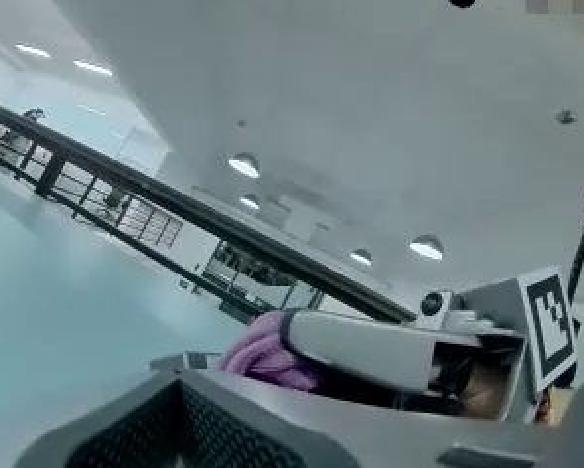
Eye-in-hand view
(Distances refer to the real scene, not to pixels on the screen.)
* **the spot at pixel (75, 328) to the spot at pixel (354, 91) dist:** 4.10 meters
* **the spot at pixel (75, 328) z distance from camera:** 0.28 meters
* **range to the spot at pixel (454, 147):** 4.05 meters
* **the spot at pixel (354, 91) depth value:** 3.74 meters
